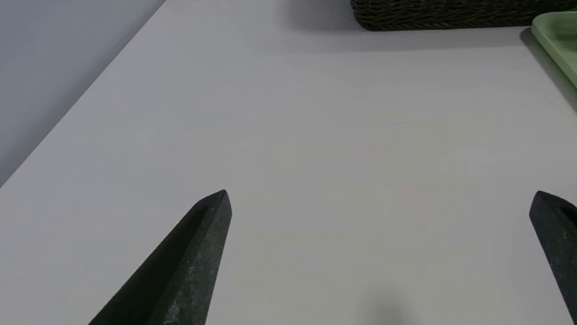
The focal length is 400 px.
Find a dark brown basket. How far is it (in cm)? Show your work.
Location: (388, 10)
Edge pixels: (353, 10), (559, 10)
Apparent size = 559 - 353 = 206 px
True size ≈ 21.1 cm
Depth = focal length × true size / apparent size = 400 × 21.1 / 206 = 41.0 cm
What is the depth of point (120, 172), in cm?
28.6
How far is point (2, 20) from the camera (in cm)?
29.8
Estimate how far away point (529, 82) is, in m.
0.343
